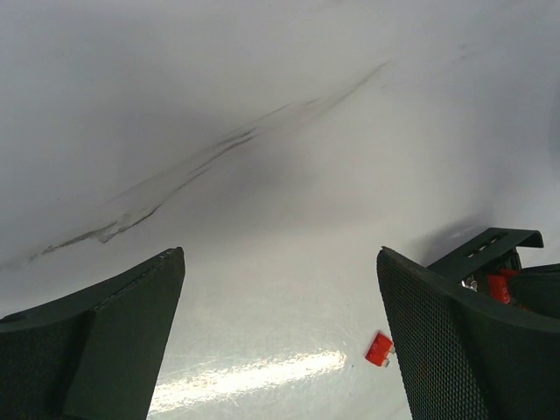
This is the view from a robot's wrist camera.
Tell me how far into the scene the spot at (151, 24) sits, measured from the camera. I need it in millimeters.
167
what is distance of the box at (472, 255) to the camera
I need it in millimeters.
230
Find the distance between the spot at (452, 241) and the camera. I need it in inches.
9.7
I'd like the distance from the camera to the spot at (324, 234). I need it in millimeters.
207
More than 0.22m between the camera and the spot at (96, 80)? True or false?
false
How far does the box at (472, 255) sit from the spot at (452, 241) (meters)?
0.019
